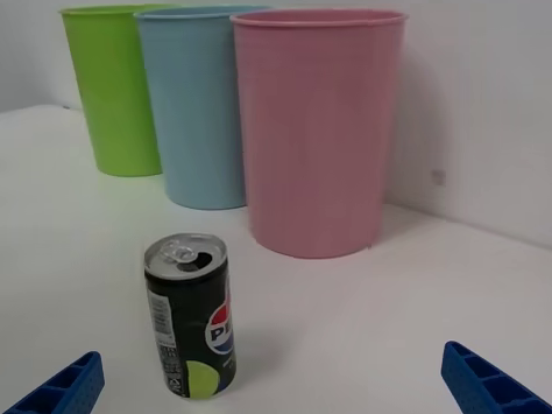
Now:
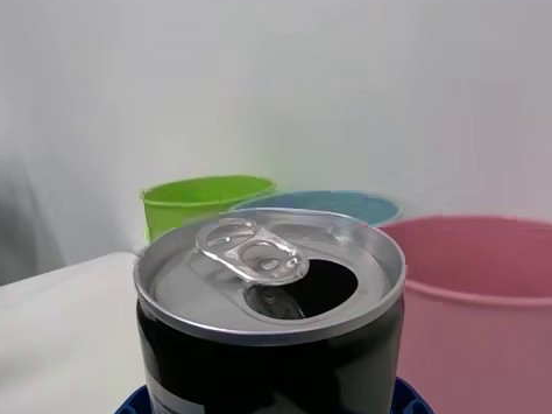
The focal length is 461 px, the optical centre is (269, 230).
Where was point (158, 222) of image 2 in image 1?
[76, 29]
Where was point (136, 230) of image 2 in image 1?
[58, 79]
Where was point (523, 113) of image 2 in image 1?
out of view
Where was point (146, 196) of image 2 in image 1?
[63, 11]
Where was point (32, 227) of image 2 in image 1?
out of view
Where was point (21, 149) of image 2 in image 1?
out of view
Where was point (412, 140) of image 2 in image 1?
out of view
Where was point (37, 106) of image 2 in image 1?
out of view
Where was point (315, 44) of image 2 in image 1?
out of view
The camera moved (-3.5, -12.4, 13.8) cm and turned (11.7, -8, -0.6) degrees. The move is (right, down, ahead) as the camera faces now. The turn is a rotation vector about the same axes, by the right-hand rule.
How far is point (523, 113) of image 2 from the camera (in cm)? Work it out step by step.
Same point in image 1: out of view, so can't triangulate
Depth by eye ≈ 37.2 cm
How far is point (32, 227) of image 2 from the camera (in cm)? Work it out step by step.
Same point in image 1: out of view, so can't triangulate
Depth by eye ≈ 170.1 cm
